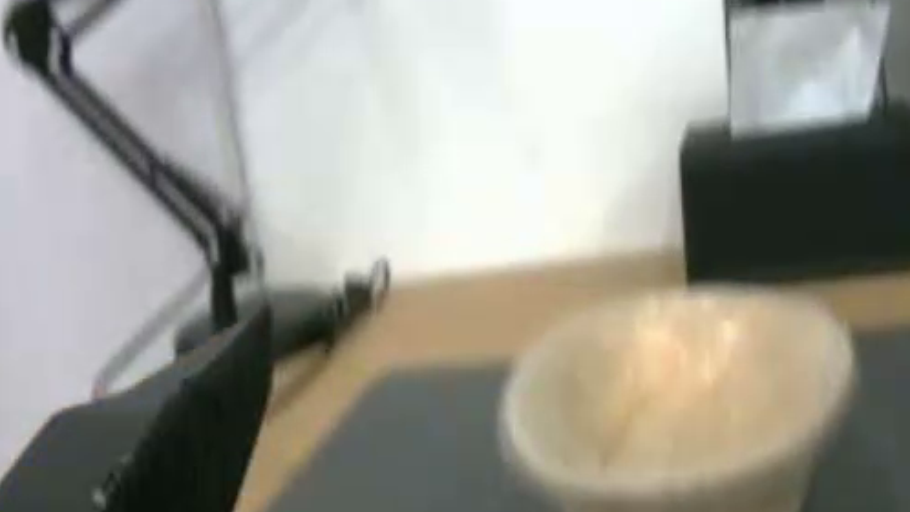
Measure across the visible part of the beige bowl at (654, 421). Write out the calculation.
Actual size ~ 13.9 cm
Opposite edges: (518, 362), (806, 488)
Apparent size = sqrt((806 - 518)**2 + (488 - 362)**2) = 314 px
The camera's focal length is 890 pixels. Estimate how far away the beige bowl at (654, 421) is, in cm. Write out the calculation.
Depth = focal length * actual size / apparent size = 890 * 13.9 / 314 = 39.4 cm
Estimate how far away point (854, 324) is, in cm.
62.5
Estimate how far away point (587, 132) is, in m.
0.895
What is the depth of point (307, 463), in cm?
56.7
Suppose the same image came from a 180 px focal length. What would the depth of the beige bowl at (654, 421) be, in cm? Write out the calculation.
Depth = focal length * actual size / apparent size = 180 * 13.9 / 314 = 8.0 cm
